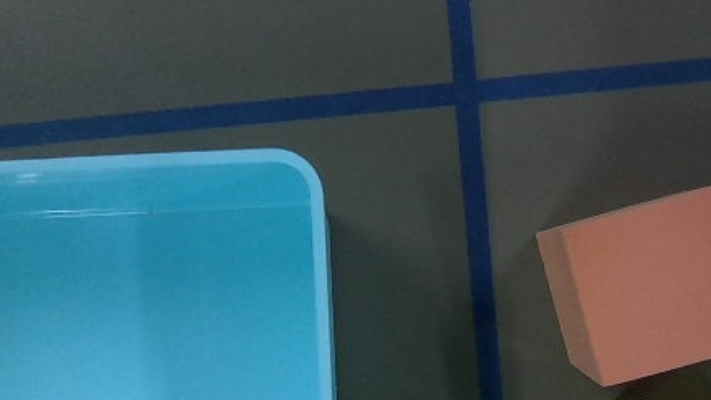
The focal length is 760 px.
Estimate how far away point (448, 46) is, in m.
0.331
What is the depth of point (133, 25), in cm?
33.6
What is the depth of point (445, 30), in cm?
33.1
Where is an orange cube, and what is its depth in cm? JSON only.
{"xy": [652, 289], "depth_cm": 27.6}
